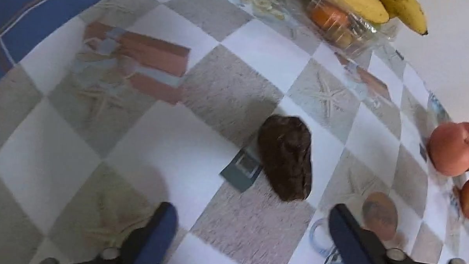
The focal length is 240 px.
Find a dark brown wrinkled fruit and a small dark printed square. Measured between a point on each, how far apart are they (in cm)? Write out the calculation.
Dark brown wrinkled fruit: pixel (285, 162), depth ~ 14.1 cm
Small dark printed square: pixel (240, 170), depth ~ 15.5 cm
Difference in the image plane ~ 2.8 cm
Depth difference = 15.5 - 14.1 = 1.4 cm
Total distance = sqrt(difference in the image plane**2 + depth difference**2) = sqrt(2.8**2 + 1.4**2) = 3.1 cm
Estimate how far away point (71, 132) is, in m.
0.120
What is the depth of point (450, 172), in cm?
23.6
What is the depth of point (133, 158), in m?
0.132
